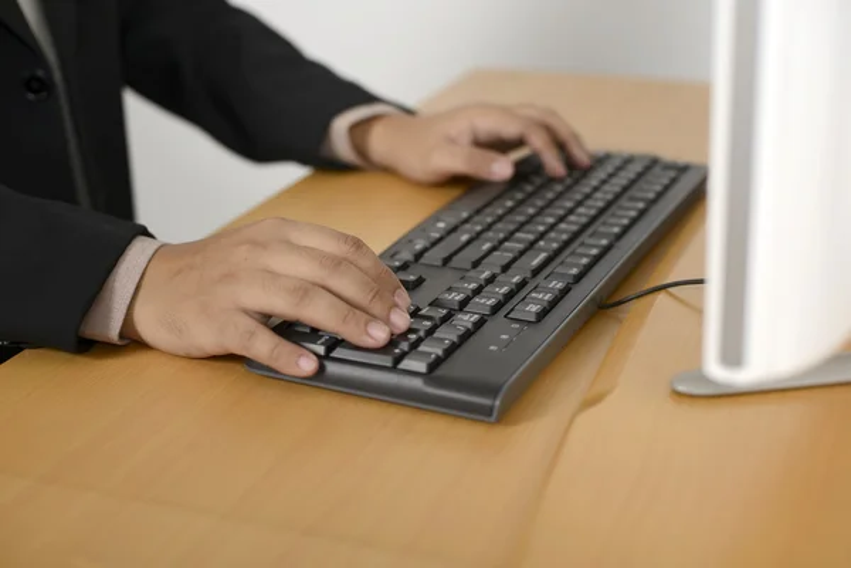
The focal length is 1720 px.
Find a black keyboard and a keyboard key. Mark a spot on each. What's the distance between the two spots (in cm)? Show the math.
Black keyboard: pixel (508, 281), depth ≈ 109.0 cm
Keyboard key: pixel (369, 355), depth ≈ 99.9 cm
Offset in the image plane ≈ 9.5 cm
Depth offset = 109.0 - 99.9 = 9.1 cm
Straight-line distance = √(offset in the image plane² + depth offset²) = √(9.5² + 9.1²) = 13.2 cm
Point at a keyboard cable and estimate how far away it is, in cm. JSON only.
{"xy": [651, 291], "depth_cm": 112.4}
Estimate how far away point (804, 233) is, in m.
0.87
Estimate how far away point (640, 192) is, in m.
1.29
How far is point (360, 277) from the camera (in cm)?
103.6
